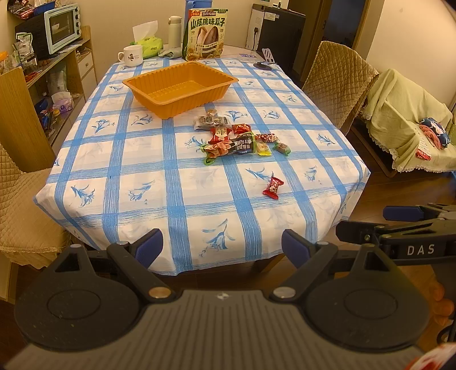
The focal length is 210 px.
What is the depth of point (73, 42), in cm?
99.6
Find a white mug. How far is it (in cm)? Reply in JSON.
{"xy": [132, 54], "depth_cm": 69.8}
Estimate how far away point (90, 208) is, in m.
0.321
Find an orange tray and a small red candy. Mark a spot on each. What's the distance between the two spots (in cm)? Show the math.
Orange tray: at (168, 91), depth ~ 60.6 cm
Small red candy: at (271, 190), depth ~ 38.3 cm
Gap in the image plane ~ 39.1 cm
Depth gap = 60.6 - 38.3 = 22.3 cm
Straight-line distance = sqrt(gap in the image plane**2 + depth gap**2) = sqrt(39.1**2 + 22.3**2) = 45.0 cm
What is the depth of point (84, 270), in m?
0.063
